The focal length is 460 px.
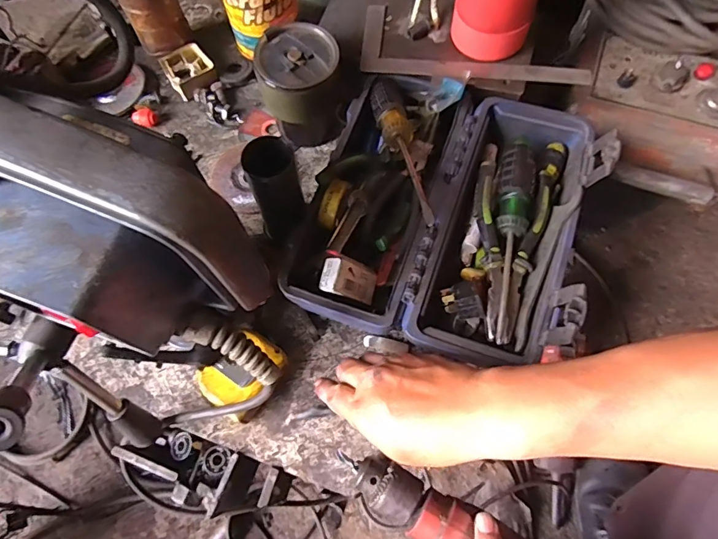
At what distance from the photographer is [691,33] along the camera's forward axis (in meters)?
0.521

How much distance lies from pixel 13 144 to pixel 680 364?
0.352 m

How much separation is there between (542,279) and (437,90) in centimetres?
22.6

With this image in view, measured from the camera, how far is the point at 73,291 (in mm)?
222

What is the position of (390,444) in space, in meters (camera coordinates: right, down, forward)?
(0.023, 0.125, 0.332)

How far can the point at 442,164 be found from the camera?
46.0cm

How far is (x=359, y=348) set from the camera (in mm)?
467

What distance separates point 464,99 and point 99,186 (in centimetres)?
39.7

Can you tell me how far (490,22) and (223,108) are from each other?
1.046ft

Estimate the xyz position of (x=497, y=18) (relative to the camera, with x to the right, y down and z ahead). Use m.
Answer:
(0.133, -0.240, 0.444)

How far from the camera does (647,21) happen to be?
54.8cm

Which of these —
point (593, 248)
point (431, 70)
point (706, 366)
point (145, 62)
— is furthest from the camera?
point (593, 248)

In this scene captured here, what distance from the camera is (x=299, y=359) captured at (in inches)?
18.35

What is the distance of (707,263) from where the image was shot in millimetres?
795

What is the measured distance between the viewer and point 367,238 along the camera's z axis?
1.502 ft

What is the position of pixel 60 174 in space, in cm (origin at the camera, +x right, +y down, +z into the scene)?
(-12.0, -3.8, 18.6)

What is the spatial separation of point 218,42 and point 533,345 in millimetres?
550

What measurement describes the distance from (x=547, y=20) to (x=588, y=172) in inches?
31.34

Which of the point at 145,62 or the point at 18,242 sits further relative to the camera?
the point at 145,62

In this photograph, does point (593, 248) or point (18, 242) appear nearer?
point (18, 242)

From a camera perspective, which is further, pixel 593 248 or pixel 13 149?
pixel 593 248

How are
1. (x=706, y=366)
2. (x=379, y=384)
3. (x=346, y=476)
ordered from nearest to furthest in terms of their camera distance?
(x=706, y=366) → (x=379, y=384) → (x=346, y=476)

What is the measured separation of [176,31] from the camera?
22.58 inches
